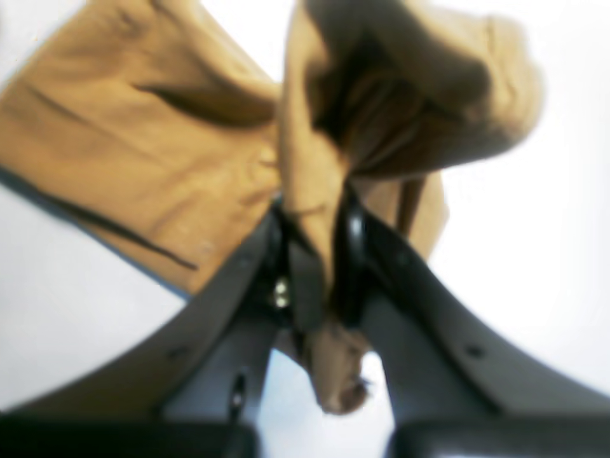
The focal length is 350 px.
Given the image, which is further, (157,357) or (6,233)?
(6,233)

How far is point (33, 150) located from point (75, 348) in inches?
4.39

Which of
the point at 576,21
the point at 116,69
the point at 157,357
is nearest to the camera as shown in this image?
the point at 157,357

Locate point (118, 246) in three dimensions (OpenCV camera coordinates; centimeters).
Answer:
(-10.5, 1.0, 20.3)

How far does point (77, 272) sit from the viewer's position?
0.202 metres

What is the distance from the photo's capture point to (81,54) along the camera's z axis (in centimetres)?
18.2

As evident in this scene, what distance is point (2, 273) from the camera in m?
0.192

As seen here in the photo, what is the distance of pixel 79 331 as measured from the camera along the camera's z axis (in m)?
0.207

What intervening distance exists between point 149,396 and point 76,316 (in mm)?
193

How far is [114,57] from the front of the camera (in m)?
0.182

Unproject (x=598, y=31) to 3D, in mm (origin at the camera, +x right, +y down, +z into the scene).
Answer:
(230, -154, 257)

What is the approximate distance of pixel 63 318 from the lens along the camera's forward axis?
0.668 ft

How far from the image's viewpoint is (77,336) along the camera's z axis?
0.207 m

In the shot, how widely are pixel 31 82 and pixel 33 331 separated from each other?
13.2cm

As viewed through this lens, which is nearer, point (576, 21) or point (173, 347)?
point (173, 347)

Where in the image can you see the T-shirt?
[125,146]

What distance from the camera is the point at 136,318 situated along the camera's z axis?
21.3 centimetres

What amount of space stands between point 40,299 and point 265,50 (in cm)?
19.1
